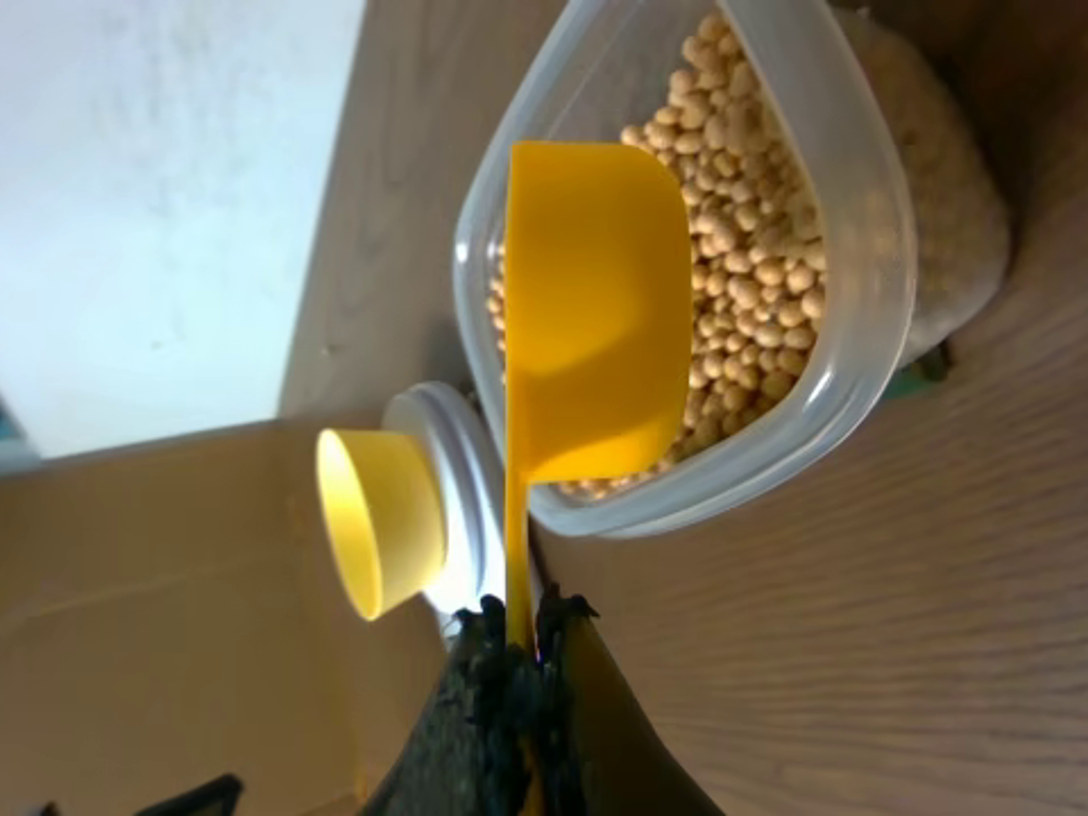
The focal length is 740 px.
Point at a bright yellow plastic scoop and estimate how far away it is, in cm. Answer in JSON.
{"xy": [599, 304], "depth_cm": 10.8}
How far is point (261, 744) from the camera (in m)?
1.079
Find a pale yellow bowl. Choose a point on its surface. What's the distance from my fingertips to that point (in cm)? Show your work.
Where the fingertips would meet: pixel (503, 674), depth ≈ 9.5 cm
Pale yellow bowl: pixel (372, 468), depth ≈ 41.4 cm
Forward = object depth − fingertip depth = 41.4 − 9.5 = 31.9 cm
Right of the fingertips ≈ -7.4 cm
Down from the fingertips ≈ 0.1 cm
Straight-line distance = √(forward² + right² + down²) = √(31.9² + (-7.4)² + 0.1²) = 32.7 cm
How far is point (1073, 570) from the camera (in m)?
0.165
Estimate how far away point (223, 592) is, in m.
1.132
